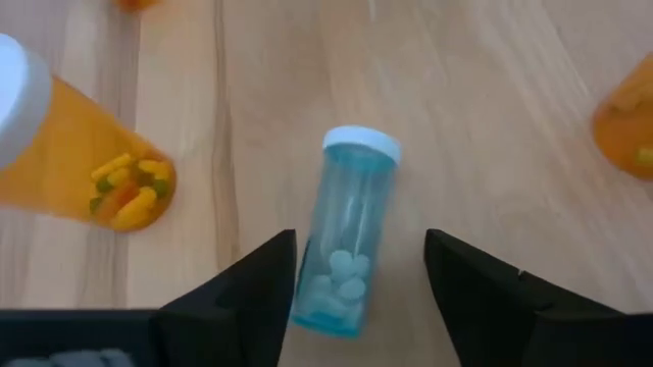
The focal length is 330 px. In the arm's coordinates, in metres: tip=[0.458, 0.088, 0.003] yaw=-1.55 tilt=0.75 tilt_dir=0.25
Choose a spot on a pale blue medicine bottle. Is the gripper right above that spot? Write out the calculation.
Pale blue medicine bottle: at (345, 237)
Spot straight below the gripper: (359, 241)
Offset right in the image ≈ -0.003 m
Offset up in the image ≈ 0.000 m
Image right, in the arm's axes = (cos(yaw), sin(yaw)) = (cos(-1.55), sin(-1.55)) = (0.021, -1.000)
Image up, in the arm's axes = (-sin(yaw), cos(yaw)) = (1.000, 0.021)
Move = offset right * image right + offset up * image up = -0.003 * (0.021, -1.000) + 0.000 * (1.000, 0.021) = (0.000, 0.003) m
Goal = tip + move = (0.458, 0.088) + (0.000, 0.003) = (0.458, 0.091) m
Distance to move = sqrt(0.000^2 + 0.003^2) = 0.003 m
Lined up (within 0.02 m)? 0.003 < 0.02, so yes
